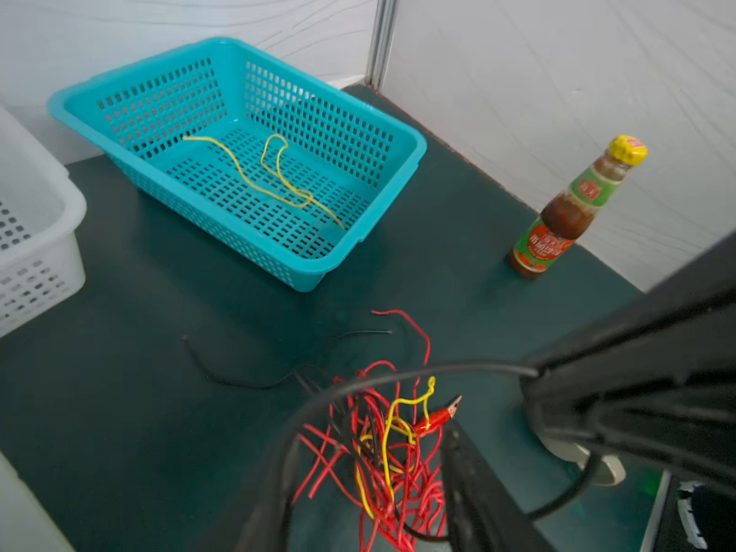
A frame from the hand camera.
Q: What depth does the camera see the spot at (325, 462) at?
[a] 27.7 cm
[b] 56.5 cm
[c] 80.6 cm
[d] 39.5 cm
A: [a] 27.7 cm
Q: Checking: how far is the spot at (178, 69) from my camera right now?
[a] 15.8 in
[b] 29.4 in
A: [a] 15.8 in
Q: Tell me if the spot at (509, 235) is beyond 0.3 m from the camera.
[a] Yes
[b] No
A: [a] Yes
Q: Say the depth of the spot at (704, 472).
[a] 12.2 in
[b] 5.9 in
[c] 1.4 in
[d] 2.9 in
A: [d] 2.9 in
